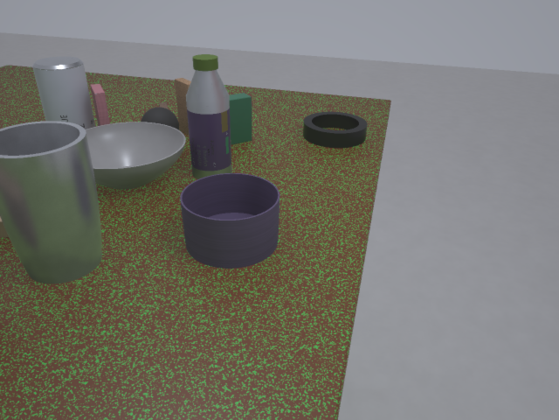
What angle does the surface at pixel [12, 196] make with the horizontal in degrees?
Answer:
89
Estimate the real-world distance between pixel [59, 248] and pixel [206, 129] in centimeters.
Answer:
23.7
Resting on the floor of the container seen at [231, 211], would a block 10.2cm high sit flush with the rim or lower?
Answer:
No
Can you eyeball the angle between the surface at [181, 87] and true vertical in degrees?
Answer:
1
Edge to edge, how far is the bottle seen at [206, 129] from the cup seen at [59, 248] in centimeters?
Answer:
16.8
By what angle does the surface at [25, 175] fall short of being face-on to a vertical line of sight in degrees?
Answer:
90
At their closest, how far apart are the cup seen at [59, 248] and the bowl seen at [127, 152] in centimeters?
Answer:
6.7
